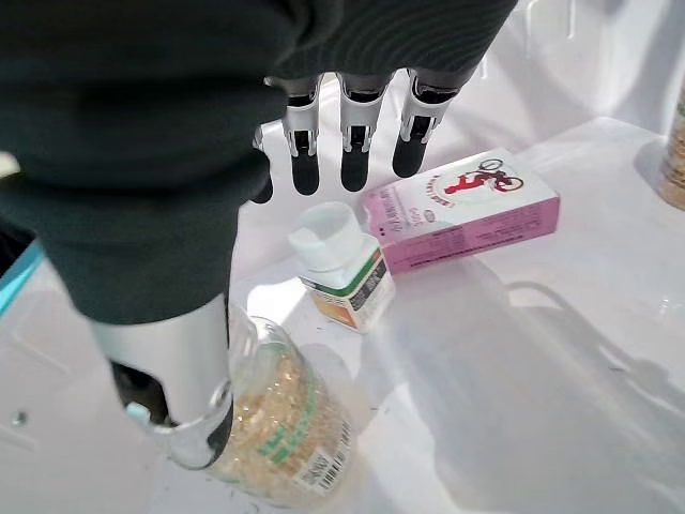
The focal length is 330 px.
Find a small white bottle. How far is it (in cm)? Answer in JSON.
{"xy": [346, 275], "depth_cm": 16.8}
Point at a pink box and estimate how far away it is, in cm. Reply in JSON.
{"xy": [476, 203], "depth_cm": 18.3}
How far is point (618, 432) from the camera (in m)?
0.119
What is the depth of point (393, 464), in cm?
13.9
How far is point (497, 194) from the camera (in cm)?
18.2
